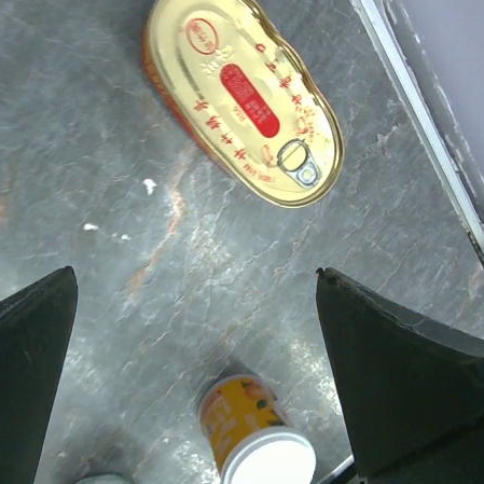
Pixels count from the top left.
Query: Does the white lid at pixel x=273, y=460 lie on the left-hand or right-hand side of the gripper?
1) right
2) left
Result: 1
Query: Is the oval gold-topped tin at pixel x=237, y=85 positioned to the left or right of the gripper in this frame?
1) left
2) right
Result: 2
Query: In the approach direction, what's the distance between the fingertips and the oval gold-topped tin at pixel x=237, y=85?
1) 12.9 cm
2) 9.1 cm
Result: 1
